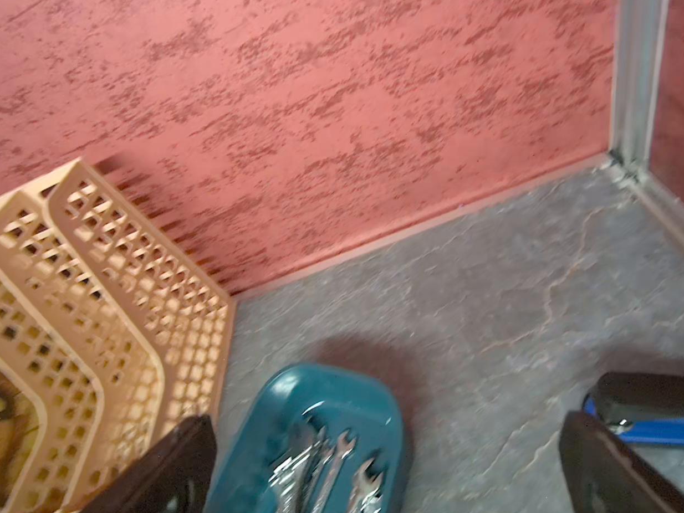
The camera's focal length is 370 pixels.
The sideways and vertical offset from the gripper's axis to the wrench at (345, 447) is 4.0 cm left and 27.7 cm down.
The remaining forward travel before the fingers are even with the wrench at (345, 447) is 18.8 cm.
